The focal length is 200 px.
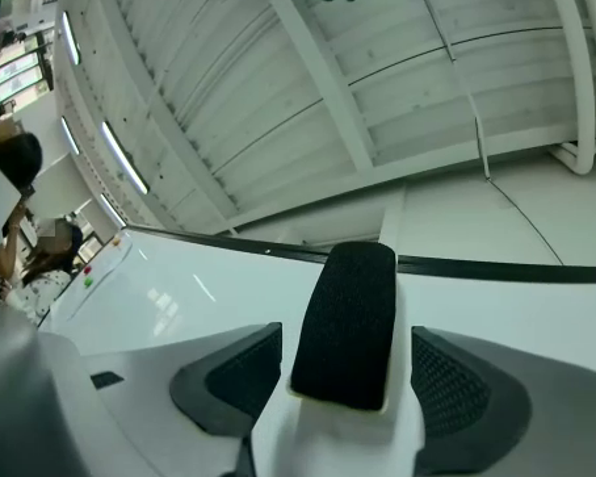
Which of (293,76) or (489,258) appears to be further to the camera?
(293,76)

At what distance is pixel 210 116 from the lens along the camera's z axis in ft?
5.188

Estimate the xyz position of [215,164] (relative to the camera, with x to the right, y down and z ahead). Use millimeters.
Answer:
(-867, -738, 1976)

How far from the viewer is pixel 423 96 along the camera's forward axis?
796mm

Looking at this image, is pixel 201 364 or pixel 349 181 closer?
pixel 201 364

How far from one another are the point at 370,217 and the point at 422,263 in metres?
1.152

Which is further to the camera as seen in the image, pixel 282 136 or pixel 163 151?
pixel 163 151

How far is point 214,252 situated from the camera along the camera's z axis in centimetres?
28.3

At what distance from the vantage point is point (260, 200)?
2.020 metres

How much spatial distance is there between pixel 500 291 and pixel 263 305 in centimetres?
21.4

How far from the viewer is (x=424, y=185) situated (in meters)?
1.002

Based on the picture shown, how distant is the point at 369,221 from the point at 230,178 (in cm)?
147.8

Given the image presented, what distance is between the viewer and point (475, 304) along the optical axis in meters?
0.115

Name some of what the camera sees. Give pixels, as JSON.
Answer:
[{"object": "eraser", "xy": [345, 326]}]

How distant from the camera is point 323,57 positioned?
31.16 inches

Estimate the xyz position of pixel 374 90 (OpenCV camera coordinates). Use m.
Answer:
(0.405, -0.858, 0.907)

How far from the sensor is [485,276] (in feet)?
0.404

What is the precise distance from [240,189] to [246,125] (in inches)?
28.10
